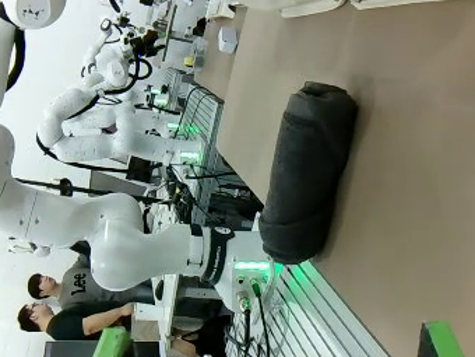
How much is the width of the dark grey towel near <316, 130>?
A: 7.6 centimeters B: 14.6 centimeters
A: 7.6 centimeters
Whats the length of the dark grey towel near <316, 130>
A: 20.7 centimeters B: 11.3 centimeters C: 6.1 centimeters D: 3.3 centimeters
A: 20.7 centimeters
